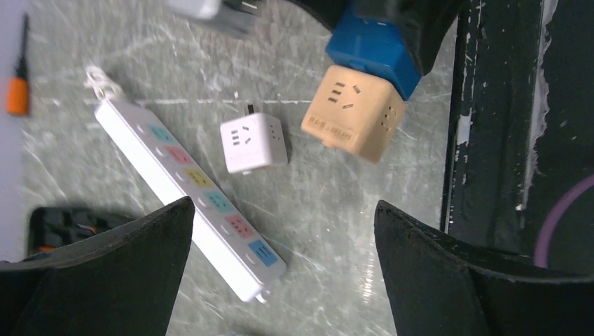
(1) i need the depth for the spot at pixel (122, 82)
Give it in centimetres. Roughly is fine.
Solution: 47cm
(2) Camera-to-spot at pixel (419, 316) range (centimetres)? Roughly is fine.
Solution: 9cm
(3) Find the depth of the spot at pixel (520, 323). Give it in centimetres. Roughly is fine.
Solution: 6cm
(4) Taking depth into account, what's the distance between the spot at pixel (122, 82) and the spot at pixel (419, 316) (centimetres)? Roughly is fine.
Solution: 52cm
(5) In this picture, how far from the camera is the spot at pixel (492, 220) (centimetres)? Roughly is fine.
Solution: 30cm
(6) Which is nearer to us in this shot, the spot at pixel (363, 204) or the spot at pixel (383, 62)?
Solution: The spot at pixel (383, 62)
